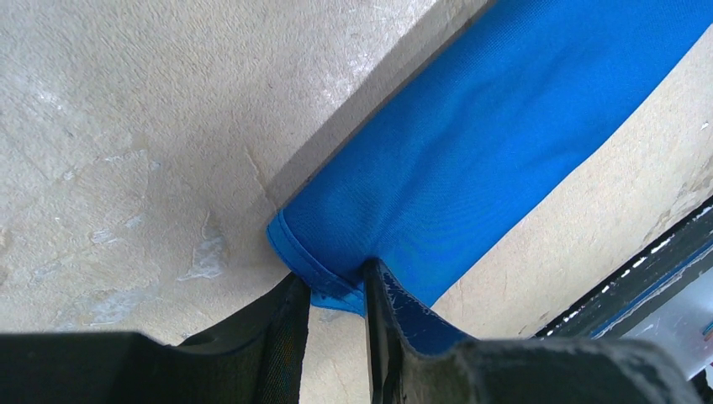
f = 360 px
In this image, the depth of pixel [166, 209] is roughly 11.6 centimetres.
In this image, the depth of pixel [396, 190] is roughly 13.2 centimetres.
In this image, the depth of pixel [566, 131] is roughly 15.3 centimetres.
In this image, the depth of pixel [314, 194] is roughly 12.7 centimetres.
In this image, the depth of pixel [98, 211] is roughly 10.8 centimetres.
